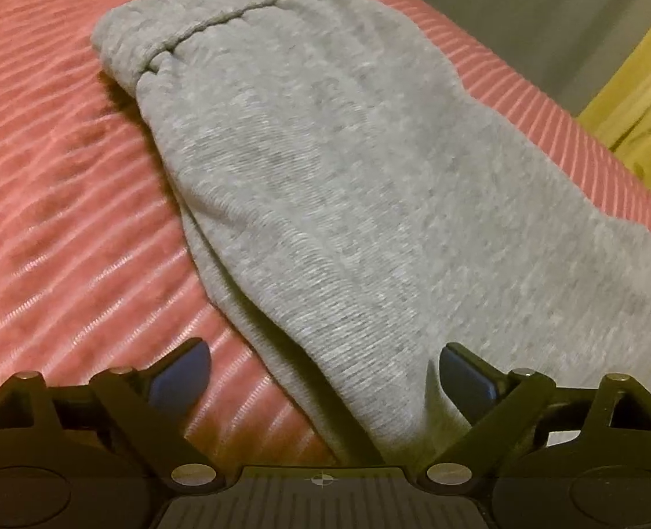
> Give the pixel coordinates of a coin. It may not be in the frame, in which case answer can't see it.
can't see it
> Give the pixel coordinates of the pink ribbed bedspread. It may not be in the frame, in which case answer can't see it.
[0, 162]
